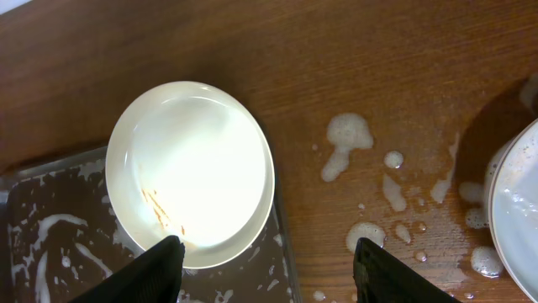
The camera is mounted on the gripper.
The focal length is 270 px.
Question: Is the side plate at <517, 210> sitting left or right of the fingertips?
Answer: right

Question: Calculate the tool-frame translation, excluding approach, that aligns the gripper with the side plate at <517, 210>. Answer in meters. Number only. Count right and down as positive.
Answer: (0.197, 0.060)

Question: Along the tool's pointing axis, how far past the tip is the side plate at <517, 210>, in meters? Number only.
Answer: 0.104

